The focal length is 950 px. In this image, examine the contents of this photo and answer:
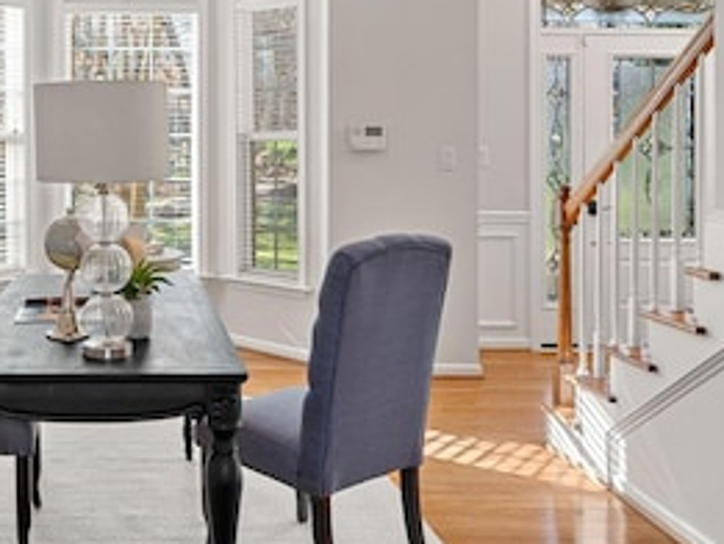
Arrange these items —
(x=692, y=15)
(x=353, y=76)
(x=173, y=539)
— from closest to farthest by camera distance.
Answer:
1. (x=173, y=539)
2. (x=353, y=76)
3. (x=692, y=15)

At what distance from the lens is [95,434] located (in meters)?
3.93

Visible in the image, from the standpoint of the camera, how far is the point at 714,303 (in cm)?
297

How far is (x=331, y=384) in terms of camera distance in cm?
244

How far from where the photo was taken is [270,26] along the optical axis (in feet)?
17.4

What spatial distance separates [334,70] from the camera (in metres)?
4.88

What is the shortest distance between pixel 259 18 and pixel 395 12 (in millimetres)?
877

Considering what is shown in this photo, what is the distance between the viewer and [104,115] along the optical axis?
8.13 ft

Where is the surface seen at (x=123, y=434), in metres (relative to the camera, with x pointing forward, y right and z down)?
(3.94, -1.00, 0.67)

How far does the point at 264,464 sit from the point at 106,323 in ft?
2.01

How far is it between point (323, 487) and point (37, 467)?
1.16 m

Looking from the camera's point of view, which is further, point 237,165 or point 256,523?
point 237,165

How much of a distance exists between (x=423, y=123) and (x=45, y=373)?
3.25 m

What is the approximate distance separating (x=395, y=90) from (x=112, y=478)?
252cm

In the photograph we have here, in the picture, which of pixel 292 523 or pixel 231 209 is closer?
pixel 292 523

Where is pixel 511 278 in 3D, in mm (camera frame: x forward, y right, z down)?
(5829, 851, 21)

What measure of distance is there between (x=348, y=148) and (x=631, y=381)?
206 centimetres

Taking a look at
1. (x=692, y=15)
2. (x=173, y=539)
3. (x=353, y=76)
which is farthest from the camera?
(x=692, y=15)

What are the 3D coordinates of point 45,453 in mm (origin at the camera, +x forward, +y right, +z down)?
(3663, -1240, 711)

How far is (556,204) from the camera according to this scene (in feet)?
19.0

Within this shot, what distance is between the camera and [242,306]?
18.3 feet

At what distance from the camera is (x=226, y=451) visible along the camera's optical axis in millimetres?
2187
